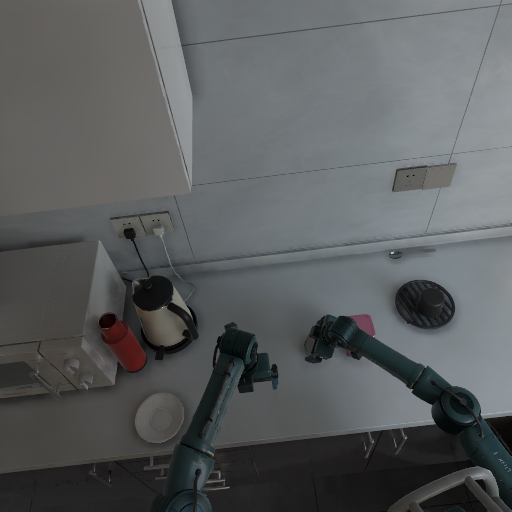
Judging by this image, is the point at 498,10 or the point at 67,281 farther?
the point at 67,281

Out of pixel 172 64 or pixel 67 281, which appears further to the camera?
pixel 67 281

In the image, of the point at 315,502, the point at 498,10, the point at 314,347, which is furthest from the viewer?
the point at 315,502

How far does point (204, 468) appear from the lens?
0.747 metres

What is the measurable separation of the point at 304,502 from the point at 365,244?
1092 millimetres

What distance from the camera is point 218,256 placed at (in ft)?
5.061

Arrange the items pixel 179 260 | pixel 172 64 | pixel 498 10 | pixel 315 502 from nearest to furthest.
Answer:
pixel 172 64, pixel 498 10, pixel 179 260, pixel 315 502

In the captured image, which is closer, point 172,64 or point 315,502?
point 172,64

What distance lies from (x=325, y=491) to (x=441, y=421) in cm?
105.6

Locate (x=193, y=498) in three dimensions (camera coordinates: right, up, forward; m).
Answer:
(-0.098, -0.382, 0.706)

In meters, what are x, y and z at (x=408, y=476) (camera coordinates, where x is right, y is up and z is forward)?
(0.628, -0.908, 1.845)

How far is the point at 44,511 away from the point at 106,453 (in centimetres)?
97.0

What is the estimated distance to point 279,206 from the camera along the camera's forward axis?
1.376 metres

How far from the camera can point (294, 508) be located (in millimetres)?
1809

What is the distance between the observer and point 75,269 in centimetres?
128.5

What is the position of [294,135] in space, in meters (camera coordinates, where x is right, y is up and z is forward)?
(0.101, 0.316, 1.173)

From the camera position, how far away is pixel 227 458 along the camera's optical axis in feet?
4.649

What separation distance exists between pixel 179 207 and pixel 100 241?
0.260 meters

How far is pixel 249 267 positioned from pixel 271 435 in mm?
575

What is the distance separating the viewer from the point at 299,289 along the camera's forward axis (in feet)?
4.920

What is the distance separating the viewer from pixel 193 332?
1297mm

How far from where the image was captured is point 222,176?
1.262 m

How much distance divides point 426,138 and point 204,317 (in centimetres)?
85.5
